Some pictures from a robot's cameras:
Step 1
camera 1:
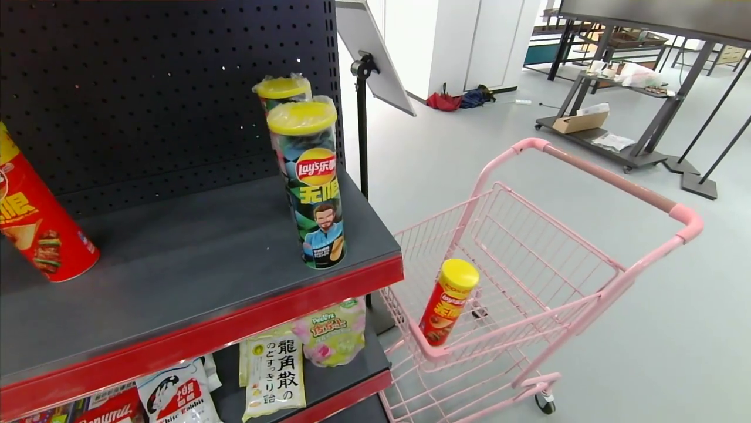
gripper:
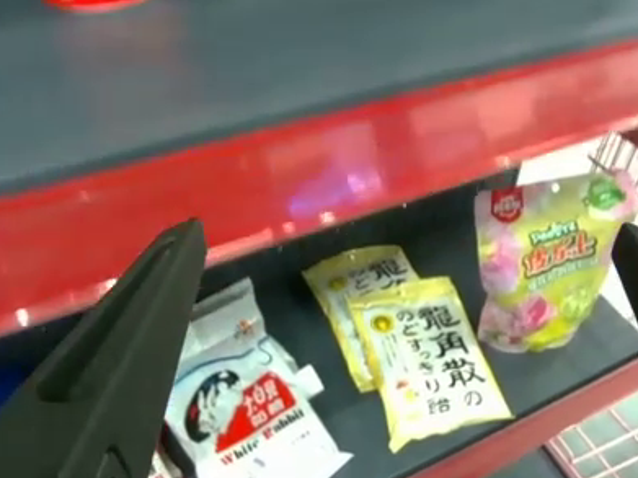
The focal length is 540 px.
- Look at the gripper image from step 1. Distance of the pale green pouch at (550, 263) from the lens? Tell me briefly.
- About 0.526m from the camera.
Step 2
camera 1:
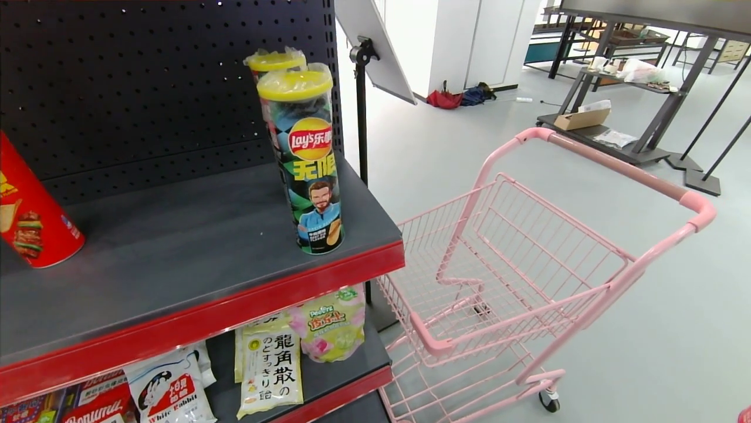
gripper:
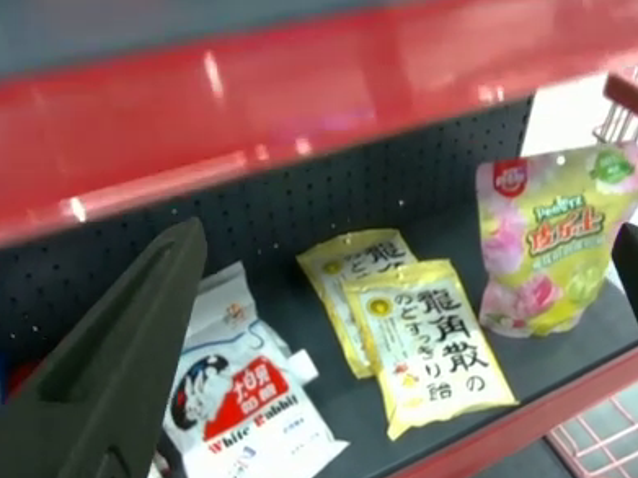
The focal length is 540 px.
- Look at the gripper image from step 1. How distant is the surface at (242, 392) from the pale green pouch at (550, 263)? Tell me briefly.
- Roughly 0.337m in a straight line.
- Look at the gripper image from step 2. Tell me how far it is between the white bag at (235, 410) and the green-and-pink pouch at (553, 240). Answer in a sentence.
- The distance is about 0.341m.
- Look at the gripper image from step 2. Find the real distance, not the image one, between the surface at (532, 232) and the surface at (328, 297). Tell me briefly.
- Around 0.233m.
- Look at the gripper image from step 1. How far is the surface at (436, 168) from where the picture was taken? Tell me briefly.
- Close to 0.217m.
